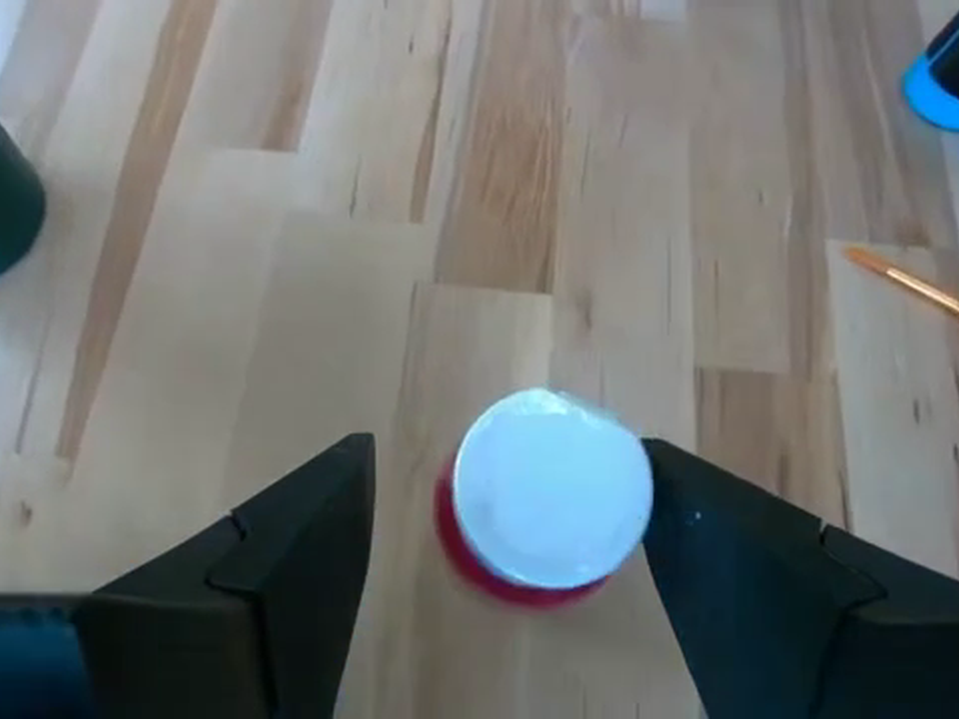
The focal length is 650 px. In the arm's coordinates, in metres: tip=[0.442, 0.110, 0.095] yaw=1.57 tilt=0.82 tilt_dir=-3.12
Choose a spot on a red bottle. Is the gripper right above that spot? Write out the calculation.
Red bottle: at (544, 498)
Spot straight below the gripper: (509, 477)
Gap right in the picture ≈ 0.003 m
Gap up in the picture ≈ -0.009 m
Picture right, in the arm's axes = (cos(yaw), sin(yaw)) = (cos(1.57), sin(1.57)) = (0.001, 1.000)
Picture up, in the arm's axes = (-sin(yaw), cos(yaw)) = (-1.000, 0.001)
Move = gap right × picture right + gap up × picture up = 0.003 × (0.001, 1.000) + (-0.009) × (-1.000, 0.001) = (0.009, 0.003) m
Target = tip + move = (0.442, 0.110) + (0.009, 0.003) = (0.451, 0.113) m
Length of the move = √(0.009² + 0.003²) = 0.009 m
Lined up (within 0.02 m)? 0.009 < 0.02, so yes
